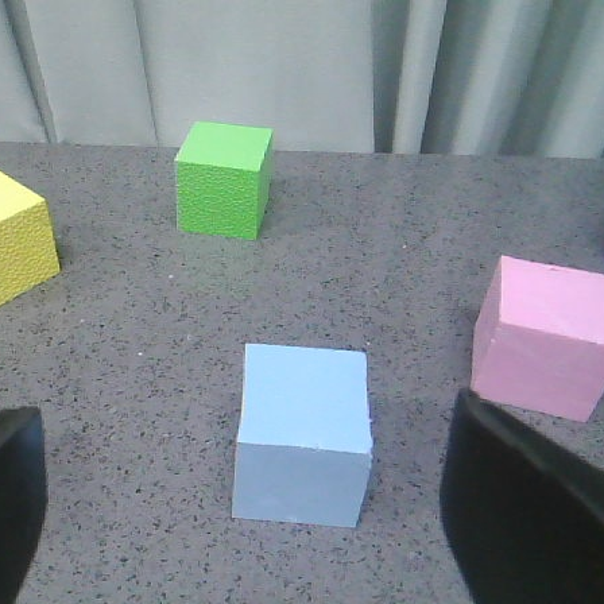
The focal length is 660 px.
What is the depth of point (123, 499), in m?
0.327
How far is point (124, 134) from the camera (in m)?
0.589
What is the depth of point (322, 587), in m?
0.298
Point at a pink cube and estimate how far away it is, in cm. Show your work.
Pixel: (549, 333)
Edge pixels: (535, 409), (567, 268)
Size in pixels = √((567 - 535)² + (409 - 268)²) = 145 px
True size ≈ 8.1 cm
Distance = focal length × true size / size in pixels = 660 × 8.1 / 145 = 36.9 cm
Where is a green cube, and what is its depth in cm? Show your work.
Pixel: (223, 158)
Edge pixels: (216, 234), (228, 124)
Size in pixels = √((228 - 216)² + (234 - 124)²) = 111 px
True size ≈ 8.3 cm
Distance = focal length × true size / size in pixels = 660 × 8.3 / 111 = 49.4 cm
